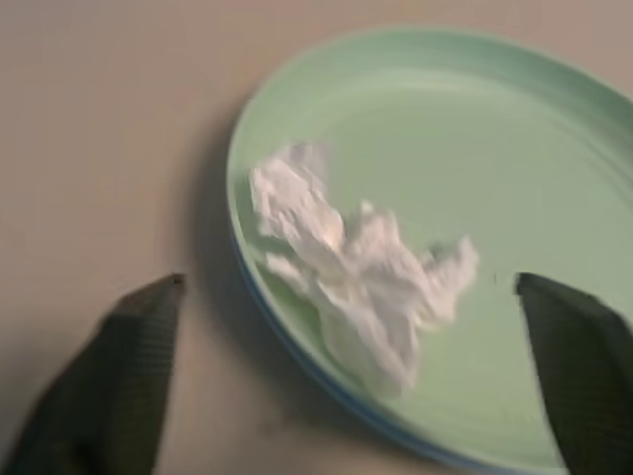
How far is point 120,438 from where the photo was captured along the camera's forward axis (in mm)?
81

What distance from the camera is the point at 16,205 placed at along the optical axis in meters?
0.21

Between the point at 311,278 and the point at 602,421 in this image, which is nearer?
the point at 602,421

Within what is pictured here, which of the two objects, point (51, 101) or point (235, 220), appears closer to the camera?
point (235, 220)

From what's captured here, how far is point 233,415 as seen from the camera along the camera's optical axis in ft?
0.59

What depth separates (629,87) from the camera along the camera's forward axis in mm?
312

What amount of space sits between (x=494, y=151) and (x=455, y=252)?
64 millimetres

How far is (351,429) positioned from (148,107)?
16.5 cm

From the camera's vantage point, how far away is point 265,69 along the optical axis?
0.921 ft

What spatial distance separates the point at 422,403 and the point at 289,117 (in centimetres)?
12.1

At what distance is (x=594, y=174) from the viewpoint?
0.26 meters

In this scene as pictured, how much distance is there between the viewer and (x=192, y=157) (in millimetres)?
241

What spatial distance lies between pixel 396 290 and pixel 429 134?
0.09 metres

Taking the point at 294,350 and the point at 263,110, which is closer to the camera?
the point at 294,350

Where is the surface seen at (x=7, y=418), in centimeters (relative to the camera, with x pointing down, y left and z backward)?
(5.6, 9.5, -17.0)

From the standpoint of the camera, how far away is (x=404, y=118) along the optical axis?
10.07 inches

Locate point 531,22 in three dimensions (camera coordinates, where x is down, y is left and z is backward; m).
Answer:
(-0.126, -0.126, -0.338)
